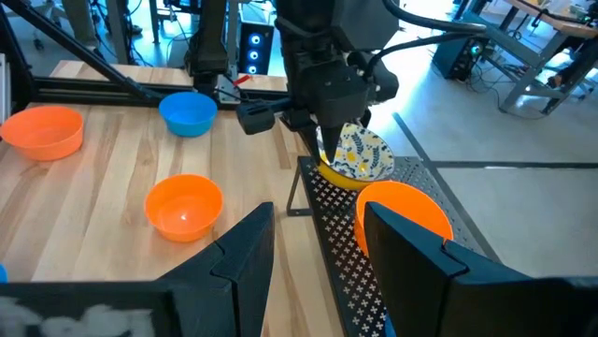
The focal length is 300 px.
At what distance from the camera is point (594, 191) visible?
2414 mm

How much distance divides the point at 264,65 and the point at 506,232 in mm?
2033

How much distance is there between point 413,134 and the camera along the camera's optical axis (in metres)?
2.528

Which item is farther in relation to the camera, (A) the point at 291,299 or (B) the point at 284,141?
(B) the point at 284,141

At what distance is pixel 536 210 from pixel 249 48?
235.9 centimetres

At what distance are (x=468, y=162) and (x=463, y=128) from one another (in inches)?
19.80

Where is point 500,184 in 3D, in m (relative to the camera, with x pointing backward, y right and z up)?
(-2.260, 1.520, -0.133)

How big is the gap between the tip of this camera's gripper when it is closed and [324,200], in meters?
0.314

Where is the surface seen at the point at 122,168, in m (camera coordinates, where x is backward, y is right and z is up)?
(-0.563, -0.325, -0.003)

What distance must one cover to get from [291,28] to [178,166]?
406 millimetres

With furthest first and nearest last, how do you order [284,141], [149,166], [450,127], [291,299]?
[450,127], [284,141], [149,166], [291,299]

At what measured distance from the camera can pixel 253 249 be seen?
7.2 centimetres

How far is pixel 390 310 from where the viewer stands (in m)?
0.086

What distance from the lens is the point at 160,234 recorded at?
484 millimetres

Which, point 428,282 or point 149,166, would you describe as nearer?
point 428,282

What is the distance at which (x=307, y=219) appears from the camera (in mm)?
562

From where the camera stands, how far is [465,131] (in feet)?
8.960

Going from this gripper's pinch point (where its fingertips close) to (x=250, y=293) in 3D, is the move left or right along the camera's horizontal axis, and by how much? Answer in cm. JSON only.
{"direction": "left", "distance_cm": 2.1}

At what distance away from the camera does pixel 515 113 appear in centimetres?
315.7

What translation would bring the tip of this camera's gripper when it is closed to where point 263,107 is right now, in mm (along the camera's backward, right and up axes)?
(-218, -48, 83)

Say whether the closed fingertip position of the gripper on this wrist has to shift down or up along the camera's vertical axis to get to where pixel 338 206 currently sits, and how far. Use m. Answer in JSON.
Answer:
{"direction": "down", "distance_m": 0.035}

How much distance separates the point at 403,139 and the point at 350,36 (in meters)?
2.350

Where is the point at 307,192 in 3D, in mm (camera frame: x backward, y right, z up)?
(-426, 14, -35)

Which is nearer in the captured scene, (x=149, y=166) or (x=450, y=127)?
(x=149, y=166)

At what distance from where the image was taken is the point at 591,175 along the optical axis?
8.442ft

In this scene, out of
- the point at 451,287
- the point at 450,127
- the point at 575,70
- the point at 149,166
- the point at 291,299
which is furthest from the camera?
the point at 575,70

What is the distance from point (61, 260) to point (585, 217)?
2.970 meters
